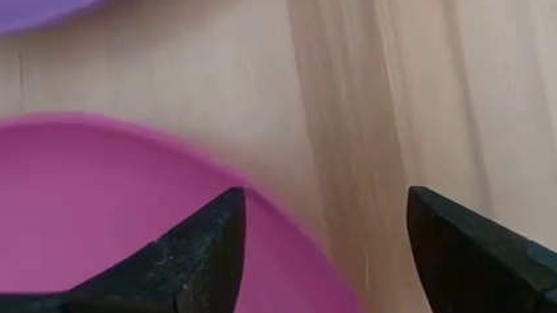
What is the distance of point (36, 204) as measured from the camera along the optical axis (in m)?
0.14

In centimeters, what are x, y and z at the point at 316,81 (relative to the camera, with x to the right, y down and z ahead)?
(1.2, -2.5, 13.9)

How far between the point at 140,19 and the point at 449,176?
116mm

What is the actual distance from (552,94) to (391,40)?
0.05 meters

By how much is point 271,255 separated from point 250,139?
0.04m

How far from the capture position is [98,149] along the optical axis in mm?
138

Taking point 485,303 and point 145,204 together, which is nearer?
point 485,303

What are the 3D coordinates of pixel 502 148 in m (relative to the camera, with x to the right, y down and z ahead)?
(0.070, -0.002, 0.131)

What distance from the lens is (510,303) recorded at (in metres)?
0.07

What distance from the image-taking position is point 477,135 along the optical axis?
13.2 centimetres

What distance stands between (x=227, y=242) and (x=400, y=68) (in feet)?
0.27

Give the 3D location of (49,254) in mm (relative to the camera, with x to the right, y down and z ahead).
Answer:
(-75, 32, 145)

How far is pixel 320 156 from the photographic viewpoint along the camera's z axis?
0.14 meters

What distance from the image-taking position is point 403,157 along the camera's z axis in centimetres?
13.5

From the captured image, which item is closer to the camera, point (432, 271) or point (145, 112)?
point (432, 271)

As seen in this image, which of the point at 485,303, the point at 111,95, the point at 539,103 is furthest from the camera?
the point at 111,95

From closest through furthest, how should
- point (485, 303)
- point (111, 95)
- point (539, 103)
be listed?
point (485, 303)
point (539, 103)
point (111, 95)

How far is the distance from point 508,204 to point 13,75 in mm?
174

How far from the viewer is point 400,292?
0.446ft

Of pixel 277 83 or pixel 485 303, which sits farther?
pixel 277 83

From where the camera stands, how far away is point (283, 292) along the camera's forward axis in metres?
0.14

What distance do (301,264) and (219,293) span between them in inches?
2.18

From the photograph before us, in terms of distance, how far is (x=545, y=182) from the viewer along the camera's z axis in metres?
0.13
